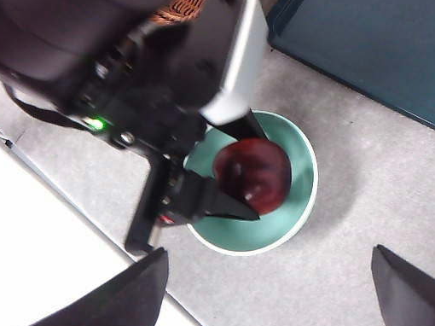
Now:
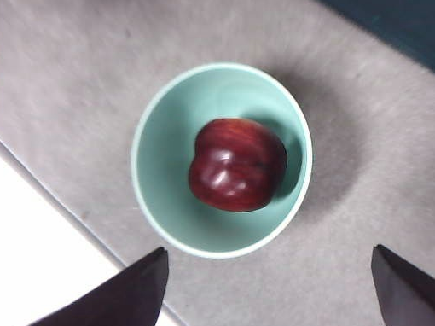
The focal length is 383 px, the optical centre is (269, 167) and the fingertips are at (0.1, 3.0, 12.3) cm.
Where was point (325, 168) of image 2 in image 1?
[329, 193]
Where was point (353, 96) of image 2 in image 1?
[348, 137]
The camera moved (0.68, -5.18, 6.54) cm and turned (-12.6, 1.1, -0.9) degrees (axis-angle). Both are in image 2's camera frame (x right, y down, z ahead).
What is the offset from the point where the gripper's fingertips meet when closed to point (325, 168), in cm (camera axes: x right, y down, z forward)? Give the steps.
Same point in image 1: (329, 193)
Lens distortion: small
Without the rotation = (329, 193) rotated by (12.6, -1.1, 0.9) degrees = (322, 109)
Shift in y = 109 − 168 = -59 px
Pixels from centre = 109 − 167 = -58 px
Depth = (focal length × move down − pixels from centre × move ahead) / shift = (383 × (-5.18) − (-58) × 6.54) / (-59) = (-1983.94 − (-379.32)) / (-59) = -1604.62 / (-59) = 27.2 cm
Right of the camera = (x − centre x) × depth / focal length = (325 − 269) × 27.2 / 383 = 4.0 cm
Down from the camera = (y − centre y) × depth / focal length = (168 − 167) × 27.2 / 383 = 0.1 cm
Offset = (right, down, depth) − fingertips = (4.0, 0.1, 27.2) − (0.1, 3.0, 12.3) = (3.9, -2.9, 14.9) cm
Between the fingers? no
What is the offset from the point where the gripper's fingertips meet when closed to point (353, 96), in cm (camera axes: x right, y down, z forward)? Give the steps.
Same point in image 1: (348, 137)
Lens distortion: small
Without the rotation = (348, 137) rotated by (12.6, -1.1, 0.9) degrees = (345, 51)
Shift in y = 51 − 96 = -45 px
Pixels from centre = 51 − 167 = -116 px
Depth = (focal length × move down − pixels from centre × move ahead) / shift = (383 × (-5.18) − (-116) × 6.54) / (-45) = (-1983.94 − (-758.64)) / (-45) = -1225.3 / (-45) = 27.2 cm
Right of the camera = (x − centre x) × depth / focal length = (353 − 269) × 27.2 / 383 = 6.0 cm
Down from the camera = (y − centre y) × depth / focal length = (96 − 167) × 27.2 / 383 = -5.0 cm
Offset = (right, down, depth) − fingertips = (6.0, -5.0, 27.2) − (0.1, 3.0, 12.3) = (5.9, -8.0, 14.9) cm
Between the fingers? no
